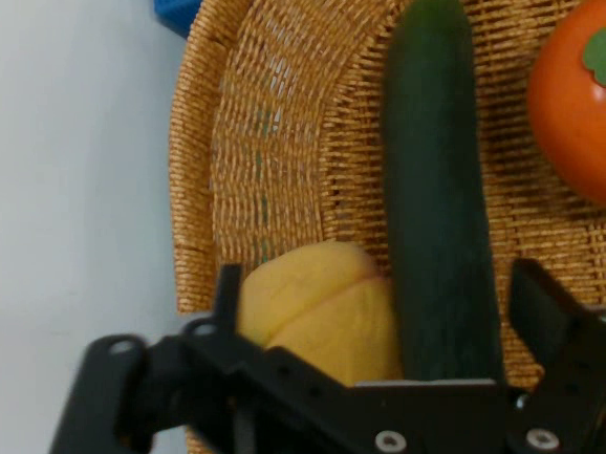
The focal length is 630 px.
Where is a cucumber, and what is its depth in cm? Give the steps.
Pixel: (434, 200)
Opposite edges: (384, 192), (481, 182)
Size in pixels = √((481 - 384)² + (192 - 182)²) = 98 px
Actual size ≈ 3.4 cm
Depth = focal length × actual size / size in pixels = 630 × 3.4 / 98 = 21.9 cm
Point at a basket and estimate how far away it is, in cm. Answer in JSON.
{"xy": [276, 154], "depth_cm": 29.7}
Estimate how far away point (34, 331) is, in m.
0.368
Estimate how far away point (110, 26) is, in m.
0.449
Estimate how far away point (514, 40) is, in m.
0.276
